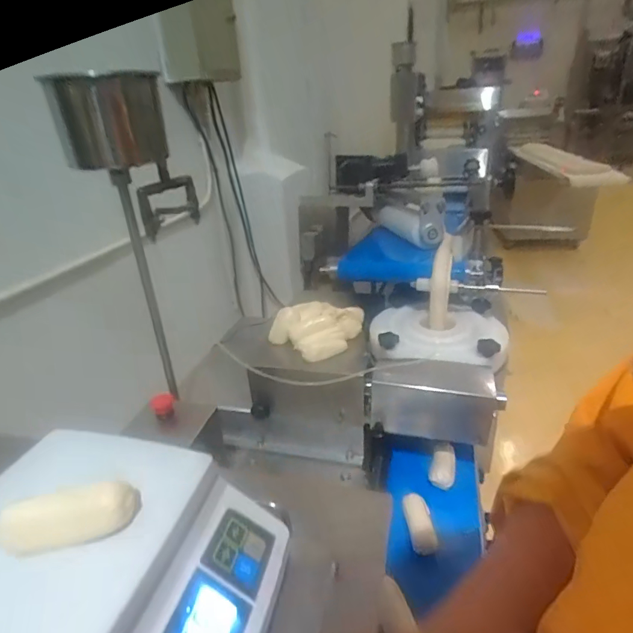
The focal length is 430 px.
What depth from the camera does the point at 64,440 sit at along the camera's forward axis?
1.373 ft

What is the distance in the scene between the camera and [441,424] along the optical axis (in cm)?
73.3

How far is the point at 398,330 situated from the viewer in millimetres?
871

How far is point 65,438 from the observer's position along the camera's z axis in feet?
1.38

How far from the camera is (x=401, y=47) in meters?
2.47

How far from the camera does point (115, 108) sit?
1.847 feet

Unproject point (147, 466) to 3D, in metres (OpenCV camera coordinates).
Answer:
(-0.163, 0.145, 0.416)

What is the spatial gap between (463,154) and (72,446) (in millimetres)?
2217

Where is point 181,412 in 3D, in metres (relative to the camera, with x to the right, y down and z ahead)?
(-0.236, 0.168, 0.753)

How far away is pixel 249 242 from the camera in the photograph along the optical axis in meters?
2.14

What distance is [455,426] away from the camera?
2.398ft

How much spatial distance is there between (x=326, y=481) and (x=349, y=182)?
84.8 cm

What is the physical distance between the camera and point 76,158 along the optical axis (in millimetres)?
565

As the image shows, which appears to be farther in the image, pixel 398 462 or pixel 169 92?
pixel 169 92

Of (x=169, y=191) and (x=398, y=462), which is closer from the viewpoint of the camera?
(x=169, y=191)

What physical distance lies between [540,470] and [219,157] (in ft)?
5.53

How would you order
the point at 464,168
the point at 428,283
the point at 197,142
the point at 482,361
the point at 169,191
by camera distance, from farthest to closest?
the point at 464,168
the point at 197,142
the point at 428,283
the point at 482,361
the point at 169,191

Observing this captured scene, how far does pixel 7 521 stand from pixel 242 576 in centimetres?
18.9

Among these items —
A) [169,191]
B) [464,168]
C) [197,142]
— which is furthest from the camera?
[464,168]

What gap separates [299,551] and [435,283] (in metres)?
0.53

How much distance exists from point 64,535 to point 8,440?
0.41 m

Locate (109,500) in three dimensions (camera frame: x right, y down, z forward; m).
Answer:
(-0.159, 0.142, 0.331)

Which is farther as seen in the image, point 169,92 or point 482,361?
point 169,92
